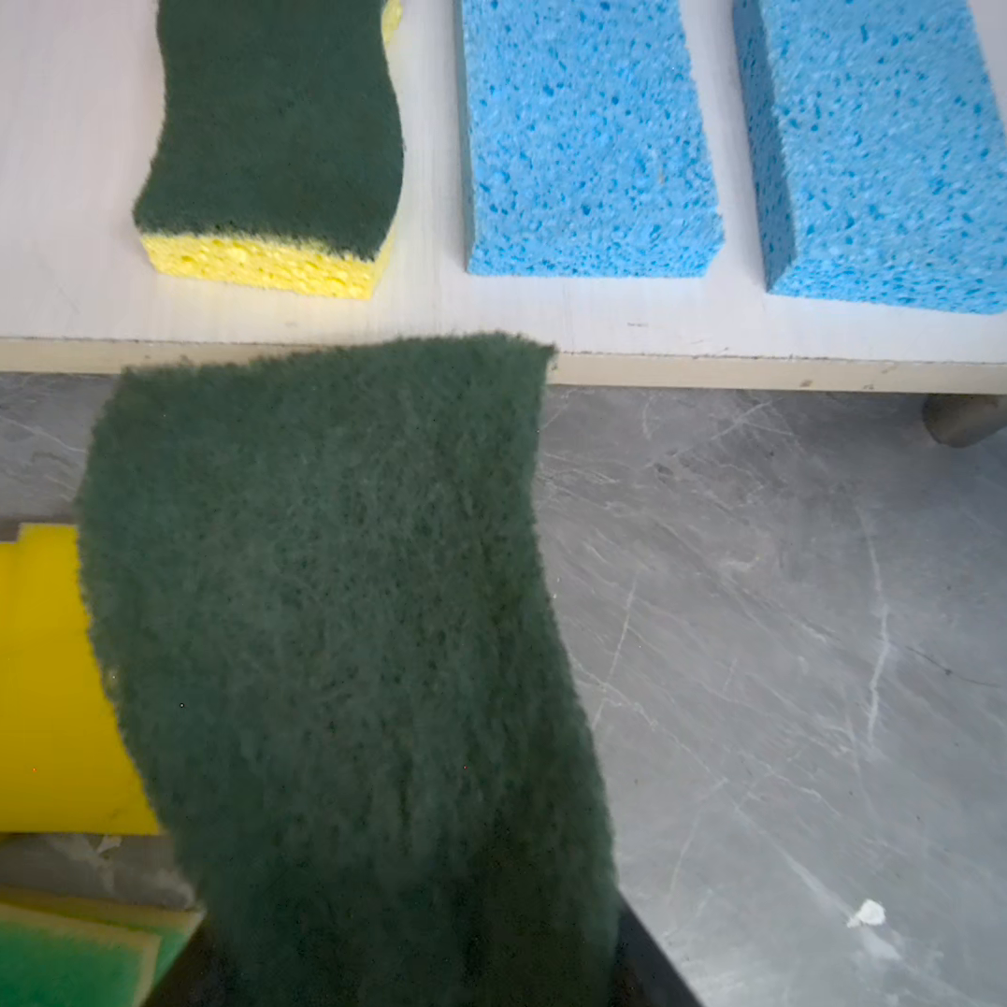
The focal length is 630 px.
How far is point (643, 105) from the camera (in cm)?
19.9
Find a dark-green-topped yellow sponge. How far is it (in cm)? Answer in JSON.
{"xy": [277, 173], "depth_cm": 17.0}
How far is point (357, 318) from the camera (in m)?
0.186
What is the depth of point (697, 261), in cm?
19.1
